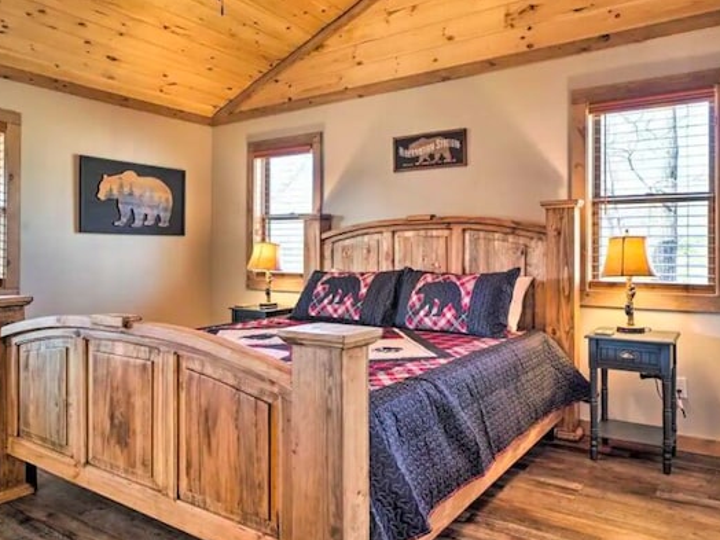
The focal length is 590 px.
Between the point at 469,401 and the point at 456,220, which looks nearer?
the point at 469,401

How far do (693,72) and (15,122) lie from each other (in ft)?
14.3

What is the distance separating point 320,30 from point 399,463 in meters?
3.68

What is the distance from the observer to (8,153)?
402 centimetres

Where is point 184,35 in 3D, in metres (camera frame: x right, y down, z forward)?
(-1.27, -1.70, 4.21)

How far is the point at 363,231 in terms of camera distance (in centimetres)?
458

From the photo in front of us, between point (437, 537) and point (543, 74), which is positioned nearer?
point (437, 537)

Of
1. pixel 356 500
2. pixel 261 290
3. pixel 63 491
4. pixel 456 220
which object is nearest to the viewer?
pixel 356 500

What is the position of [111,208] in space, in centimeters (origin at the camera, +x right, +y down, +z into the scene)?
(-202, -50, 471)

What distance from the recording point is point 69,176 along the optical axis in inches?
174

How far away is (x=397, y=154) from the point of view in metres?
4.50

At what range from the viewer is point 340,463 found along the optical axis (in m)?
1.67

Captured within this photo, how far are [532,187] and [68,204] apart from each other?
3.40 meters

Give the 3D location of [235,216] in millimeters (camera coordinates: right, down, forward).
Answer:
(-1161, -500, 5461)

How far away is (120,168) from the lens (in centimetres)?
476

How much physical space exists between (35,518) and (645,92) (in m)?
3.87

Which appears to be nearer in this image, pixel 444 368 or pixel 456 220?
pixel 444 368

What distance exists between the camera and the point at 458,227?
13.6ft

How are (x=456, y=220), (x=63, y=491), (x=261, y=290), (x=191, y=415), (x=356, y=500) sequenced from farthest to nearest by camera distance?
(x=261, y=290) > (x=456, y=220) > (x=63, y=491) > (x=191, y=415) > (x=356, y=500)

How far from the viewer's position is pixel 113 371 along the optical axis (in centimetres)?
239

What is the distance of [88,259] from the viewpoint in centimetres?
457

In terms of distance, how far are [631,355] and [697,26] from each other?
1887 mm

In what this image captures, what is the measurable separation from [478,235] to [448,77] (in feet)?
3.82
